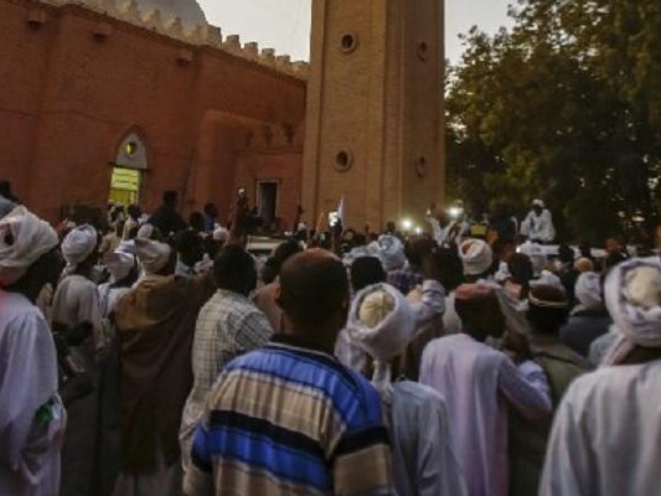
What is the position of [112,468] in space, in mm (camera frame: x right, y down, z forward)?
(-1521, 1534, 4603)

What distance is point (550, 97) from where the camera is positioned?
23.9 m

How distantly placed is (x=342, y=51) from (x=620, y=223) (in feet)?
41.2

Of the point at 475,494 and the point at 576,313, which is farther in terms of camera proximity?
the point at 576,313

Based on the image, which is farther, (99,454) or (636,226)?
(636,226)

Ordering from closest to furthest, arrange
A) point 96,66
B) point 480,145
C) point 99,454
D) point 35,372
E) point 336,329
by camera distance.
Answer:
point 336,329
point 35,372
point 99,454
point 96,66
point 480,145

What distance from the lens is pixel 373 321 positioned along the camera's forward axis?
2.50 m

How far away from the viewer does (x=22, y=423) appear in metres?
2.76

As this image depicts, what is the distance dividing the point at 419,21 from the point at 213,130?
364 inches

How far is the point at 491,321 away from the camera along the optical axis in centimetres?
329

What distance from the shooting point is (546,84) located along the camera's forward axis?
24003mm

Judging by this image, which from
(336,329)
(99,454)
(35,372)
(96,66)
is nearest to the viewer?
(336,329)

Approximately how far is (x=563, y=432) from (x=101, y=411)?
3372mm

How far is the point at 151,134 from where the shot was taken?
26431 millimetres

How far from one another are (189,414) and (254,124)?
25303mm

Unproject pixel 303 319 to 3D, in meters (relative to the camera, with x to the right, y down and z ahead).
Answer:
(-0.09, 0.23, 2.11)

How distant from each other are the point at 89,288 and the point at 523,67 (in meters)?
22.8

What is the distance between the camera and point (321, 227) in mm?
22873

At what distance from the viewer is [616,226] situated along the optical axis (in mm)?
25369

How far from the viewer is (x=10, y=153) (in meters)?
22.9

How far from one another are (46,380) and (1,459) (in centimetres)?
38

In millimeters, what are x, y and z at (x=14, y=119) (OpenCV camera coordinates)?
(-11042, -4482, 23023)
